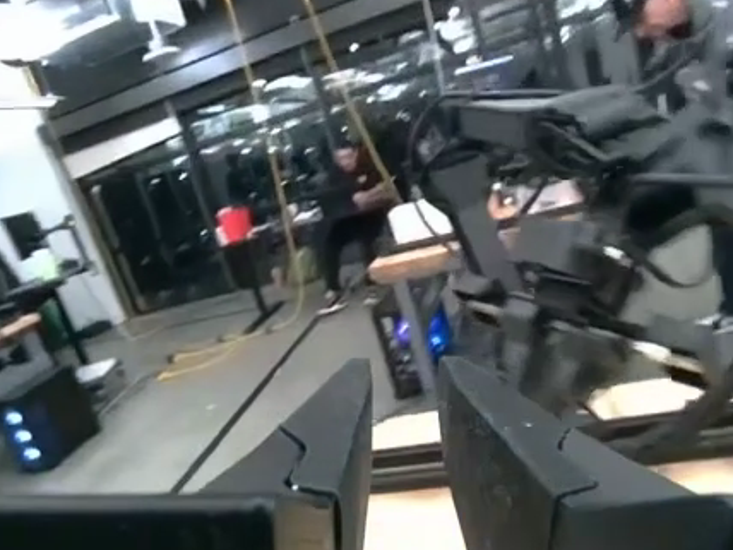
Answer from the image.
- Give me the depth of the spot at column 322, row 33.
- 4.74 meters from the camera.
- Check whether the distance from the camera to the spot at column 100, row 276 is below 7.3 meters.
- yes
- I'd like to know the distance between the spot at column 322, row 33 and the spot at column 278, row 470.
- I get 5.13 meters.
